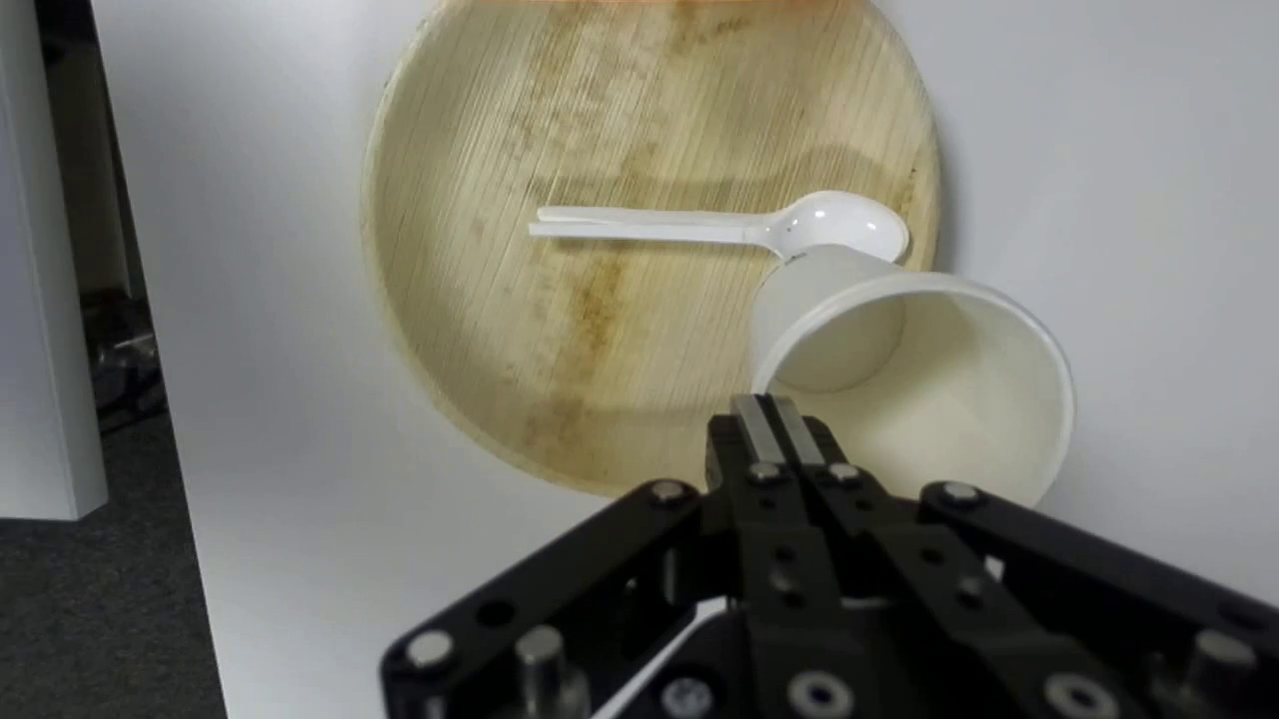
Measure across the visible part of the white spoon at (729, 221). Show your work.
True size ≈ 16.2 cm
Edges: (538, 214), (906, 228)
Apparent size = √((906 − 538)² + (228 − 214)²) = 368 px
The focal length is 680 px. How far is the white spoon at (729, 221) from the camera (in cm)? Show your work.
Distance from the camera = focal length × true size / apparent size = 680 × 16.2 / 368 = 29.9 cm
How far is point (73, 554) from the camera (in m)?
1.290
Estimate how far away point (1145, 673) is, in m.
0.095
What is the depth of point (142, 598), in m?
1.319
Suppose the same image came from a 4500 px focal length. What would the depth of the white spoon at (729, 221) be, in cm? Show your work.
Distance from the camera = focal length × true size / apparent size = 4500 × 16.2 / 368 = 198.1 cm
